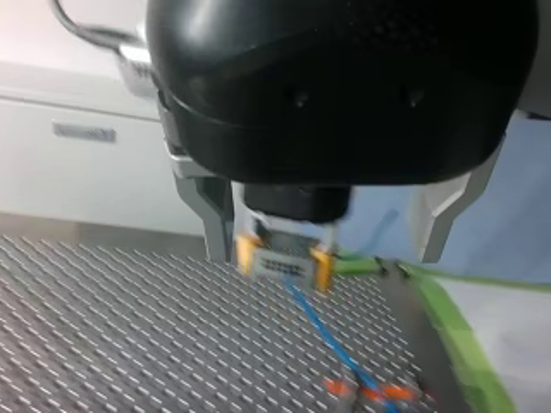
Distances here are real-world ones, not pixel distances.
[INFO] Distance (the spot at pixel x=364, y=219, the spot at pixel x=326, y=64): 69 centimeters
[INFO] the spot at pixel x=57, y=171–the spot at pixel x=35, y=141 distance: 7 centimeters
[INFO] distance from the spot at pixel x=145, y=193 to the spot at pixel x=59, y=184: 17 centimeters
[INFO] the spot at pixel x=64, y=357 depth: 42 centimeters
